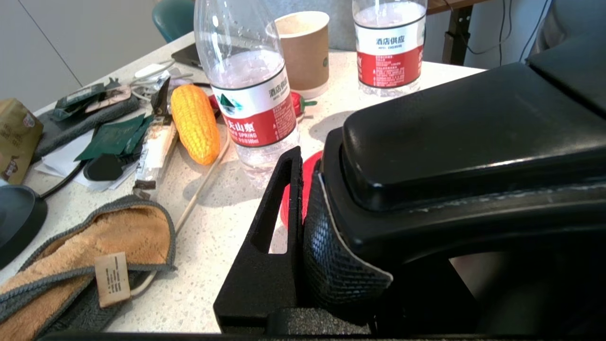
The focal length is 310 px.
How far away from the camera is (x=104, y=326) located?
23.0cm

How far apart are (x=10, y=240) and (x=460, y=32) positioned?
1.278 metres

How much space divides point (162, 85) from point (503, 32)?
55.59 inches

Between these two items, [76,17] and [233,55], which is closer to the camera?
[233,55]

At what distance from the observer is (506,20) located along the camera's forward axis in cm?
123.2

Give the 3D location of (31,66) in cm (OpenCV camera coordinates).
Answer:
(-118.6, -47.8, 132.2)

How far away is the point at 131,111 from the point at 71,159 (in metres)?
0.123

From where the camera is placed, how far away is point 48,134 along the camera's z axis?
1.500 ft

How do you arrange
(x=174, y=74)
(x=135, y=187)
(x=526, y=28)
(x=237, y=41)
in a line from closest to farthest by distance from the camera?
(x=237, y=41) < (x=135, y=187) < (x=174, y=74) < (x=526, y=28)

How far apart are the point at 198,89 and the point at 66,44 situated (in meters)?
1.466

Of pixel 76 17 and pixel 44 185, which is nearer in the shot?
pixel 44 185

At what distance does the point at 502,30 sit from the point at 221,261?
1.512m

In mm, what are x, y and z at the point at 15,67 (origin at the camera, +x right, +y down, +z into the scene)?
(-1218, -456, 1285)

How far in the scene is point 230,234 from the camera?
0.910ft

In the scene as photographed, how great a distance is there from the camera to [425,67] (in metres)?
0.441

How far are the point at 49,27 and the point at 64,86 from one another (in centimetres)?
25.2

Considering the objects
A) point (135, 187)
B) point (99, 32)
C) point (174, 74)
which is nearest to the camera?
point (135, 187)

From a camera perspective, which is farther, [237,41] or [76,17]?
[76,17]

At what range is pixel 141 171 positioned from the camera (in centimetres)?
31.9

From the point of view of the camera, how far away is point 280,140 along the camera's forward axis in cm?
26.8

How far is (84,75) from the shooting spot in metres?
1.486

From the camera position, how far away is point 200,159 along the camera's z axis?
1.110 feet

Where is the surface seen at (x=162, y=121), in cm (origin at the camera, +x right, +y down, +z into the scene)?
(-18.1, -6.9, 39.2)
